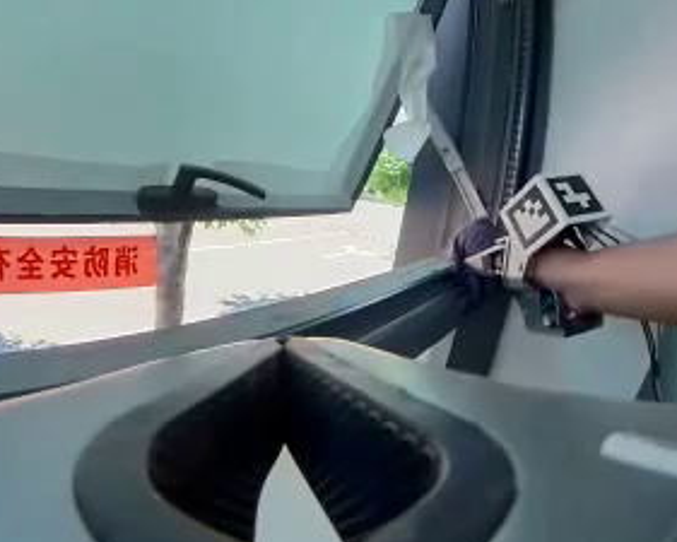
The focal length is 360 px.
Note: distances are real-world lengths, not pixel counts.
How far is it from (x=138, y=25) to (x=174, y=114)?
0.124 metres

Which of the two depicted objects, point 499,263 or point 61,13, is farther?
point 499,263

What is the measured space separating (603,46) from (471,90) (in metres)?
0.240

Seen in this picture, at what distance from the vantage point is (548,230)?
0.349m

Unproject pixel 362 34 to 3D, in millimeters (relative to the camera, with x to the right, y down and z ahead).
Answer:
(51, -389, 522)

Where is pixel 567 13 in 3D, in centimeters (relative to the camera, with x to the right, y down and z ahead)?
(41.1, -40.4, 47.2)

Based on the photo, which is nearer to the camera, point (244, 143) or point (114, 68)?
point (114, 68)

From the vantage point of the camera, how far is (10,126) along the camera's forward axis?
26.8cm

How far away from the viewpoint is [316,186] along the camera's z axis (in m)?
0.690

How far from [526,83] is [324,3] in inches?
13.83

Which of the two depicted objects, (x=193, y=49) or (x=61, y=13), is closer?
(x=61, y=13)

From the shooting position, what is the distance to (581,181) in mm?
363

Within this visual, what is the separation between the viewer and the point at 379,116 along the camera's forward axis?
651mm

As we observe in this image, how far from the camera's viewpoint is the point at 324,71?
20.36 inches

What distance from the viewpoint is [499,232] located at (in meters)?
0.508

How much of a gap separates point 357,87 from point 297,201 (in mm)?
237

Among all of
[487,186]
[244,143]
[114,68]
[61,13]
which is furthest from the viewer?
[487,186]

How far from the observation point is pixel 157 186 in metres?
0.440

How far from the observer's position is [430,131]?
0.611 m

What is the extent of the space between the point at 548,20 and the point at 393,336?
0.571 meters

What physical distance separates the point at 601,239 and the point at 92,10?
58.9 cm

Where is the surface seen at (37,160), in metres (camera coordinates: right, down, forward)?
(-0.338, -0.106, 0.312)

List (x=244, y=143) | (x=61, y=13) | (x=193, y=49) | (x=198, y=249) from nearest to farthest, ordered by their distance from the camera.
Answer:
(x=61, y=13) < (x=193, y=49) < (x=244, y=143) < (x=198, y=249)
